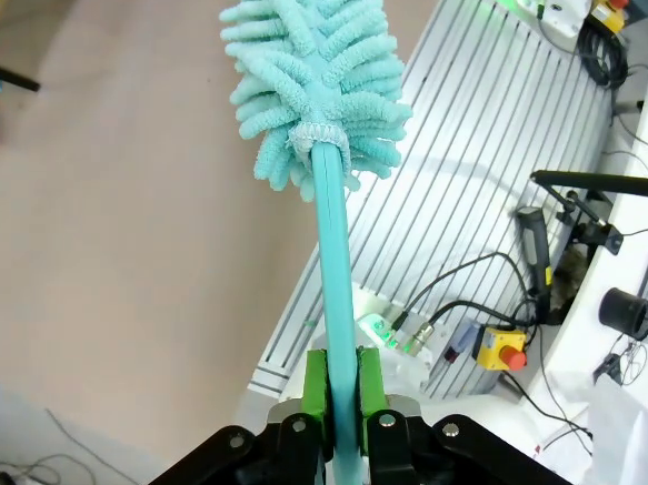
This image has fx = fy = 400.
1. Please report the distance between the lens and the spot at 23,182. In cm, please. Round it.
approx. 39 centimeters
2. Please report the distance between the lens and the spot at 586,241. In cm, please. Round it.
approx. 68 centimeters
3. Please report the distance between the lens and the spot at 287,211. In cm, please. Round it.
approx. 47 centimeters
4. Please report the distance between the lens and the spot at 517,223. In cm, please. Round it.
approx. 71 centimeters
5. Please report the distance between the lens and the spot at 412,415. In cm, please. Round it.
approx. 11 centimeters
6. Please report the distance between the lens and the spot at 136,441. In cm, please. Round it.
approx. 48 centimeters
